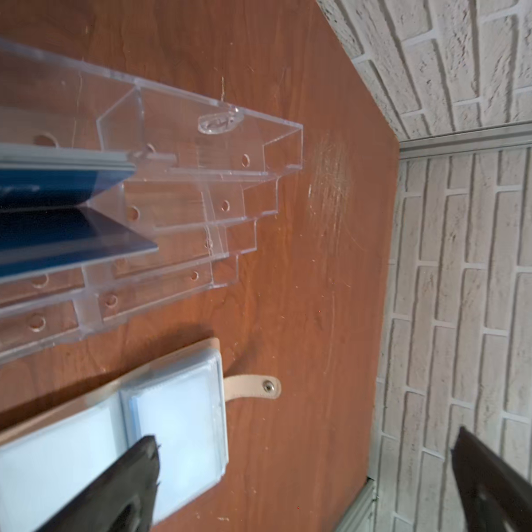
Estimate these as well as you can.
> The silver snap at [268, 386] is on the left or the right of the end effector? Answer in JSON.
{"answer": "left"}
> The credit cards at [4, 184] is on the left or the right of the end effector? Answer in JSON.
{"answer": "left"}
